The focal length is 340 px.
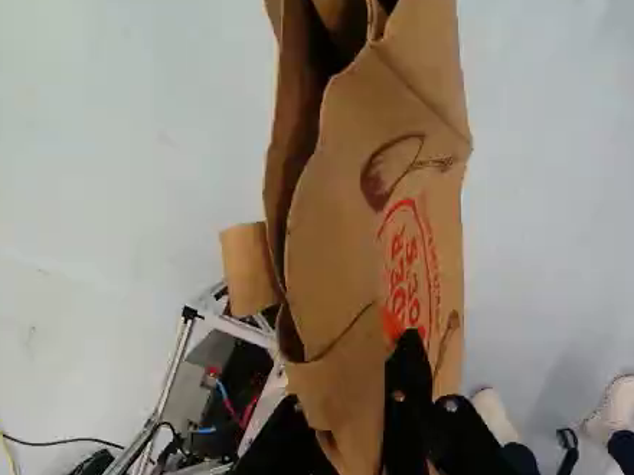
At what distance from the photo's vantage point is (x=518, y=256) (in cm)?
102.2

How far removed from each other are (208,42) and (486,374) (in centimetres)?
138.2

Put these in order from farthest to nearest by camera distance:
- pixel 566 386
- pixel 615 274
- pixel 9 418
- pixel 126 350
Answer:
pixel 9 418
pixel 126 350
pixel 566 386
pixel 615 274

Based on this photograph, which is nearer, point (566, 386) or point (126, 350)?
point (566, 386)

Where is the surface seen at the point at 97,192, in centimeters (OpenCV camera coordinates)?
(-67.9, -13.8, 121.4)

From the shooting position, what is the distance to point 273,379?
0.62 metres

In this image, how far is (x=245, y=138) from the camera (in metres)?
1.11

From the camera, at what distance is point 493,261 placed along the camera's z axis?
3.413 ft

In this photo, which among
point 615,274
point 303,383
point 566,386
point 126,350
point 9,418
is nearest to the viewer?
point 303,383

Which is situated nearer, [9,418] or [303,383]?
[303,383]

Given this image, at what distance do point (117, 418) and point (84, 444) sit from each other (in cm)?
20.5

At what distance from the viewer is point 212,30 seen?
1.06 m

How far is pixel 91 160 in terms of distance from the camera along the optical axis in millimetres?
1197

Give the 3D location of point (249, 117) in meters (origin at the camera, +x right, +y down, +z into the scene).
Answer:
(-0.190, -0.355, 1.094)

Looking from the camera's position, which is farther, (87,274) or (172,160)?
(87,274)

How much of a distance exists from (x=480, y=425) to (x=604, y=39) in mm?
1226

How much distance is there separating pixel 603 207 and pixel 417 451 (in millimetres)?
1211

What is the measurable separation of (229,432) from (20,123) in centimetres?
114.1

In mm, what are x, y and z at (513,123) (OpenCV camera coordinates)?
(578, -339, 950)

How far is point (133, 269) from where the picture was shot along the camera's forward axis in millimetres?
1250

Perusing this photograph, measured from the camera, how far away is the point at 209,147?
44.65 inches

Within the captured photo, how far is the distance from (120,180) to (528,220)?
1287mm

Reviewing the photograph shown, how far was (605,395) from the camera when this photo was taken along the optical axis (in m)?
1.04
